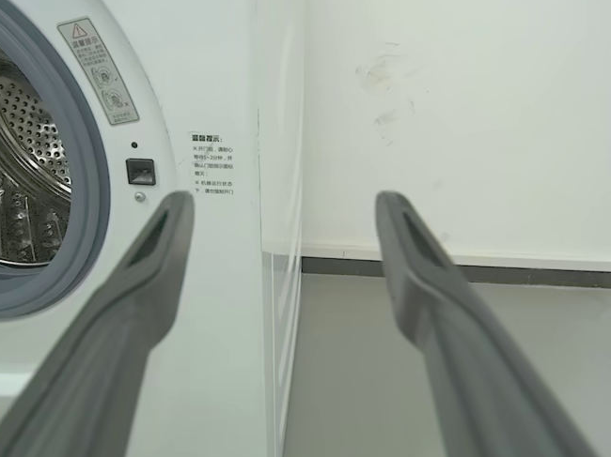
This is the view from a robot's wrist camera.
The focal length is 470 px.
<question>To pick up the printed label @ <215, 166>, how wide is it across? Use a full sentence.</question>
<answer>The printed label @ <215, 166> is roughly 0.034 m across.</answer>
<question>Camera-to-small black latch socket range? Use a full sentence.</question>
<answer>The distance from the camera to the small black latch socket is 0.373 m.</answer>
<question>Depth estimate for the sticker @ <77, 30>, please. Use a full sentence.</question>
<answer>Relative to the camera, the sticker @ <77, 30> sits at a depth of 0.337 m.</answer>
